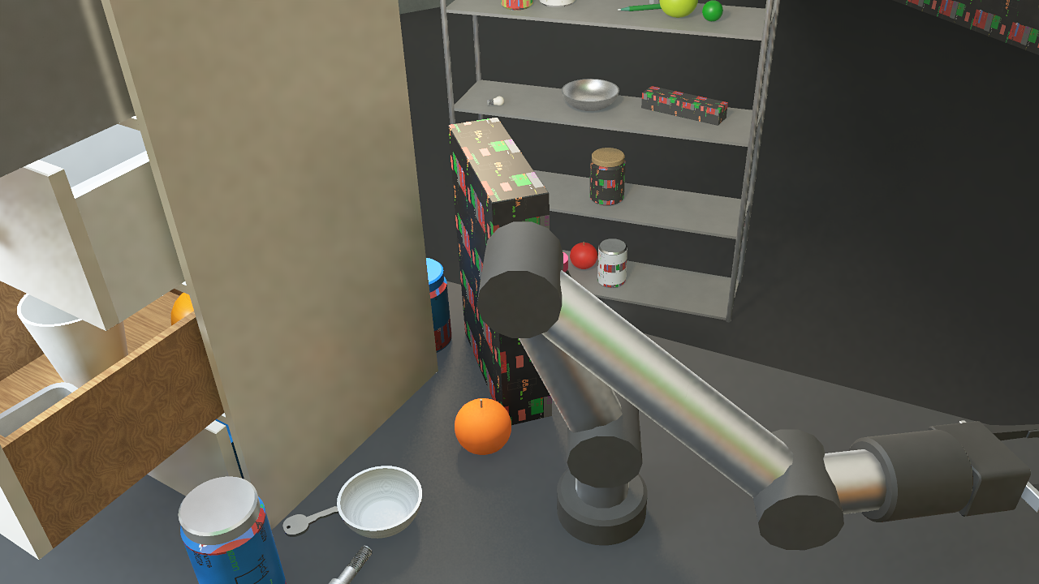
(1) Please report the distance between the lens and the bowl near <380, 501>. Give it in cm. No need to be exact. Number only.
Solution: 90
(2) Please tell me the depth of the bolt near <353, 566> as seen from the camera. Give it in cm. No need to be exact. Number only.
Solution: 83
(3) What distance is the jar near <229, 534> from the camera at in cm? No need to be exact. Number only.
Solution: 72
